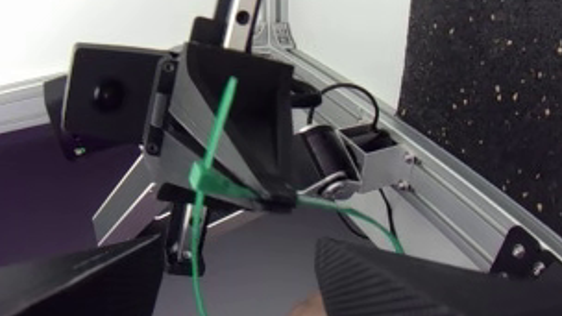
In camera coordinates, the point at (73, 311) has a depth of 6.1 cm.
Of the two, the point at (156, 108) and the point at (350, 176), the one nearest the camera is the point at (156, 108).
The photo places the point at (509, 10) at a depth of 33.2 cm.
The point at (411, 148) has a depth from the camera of 48.3 cm.
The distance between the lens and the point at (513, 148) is 37.1 cm.
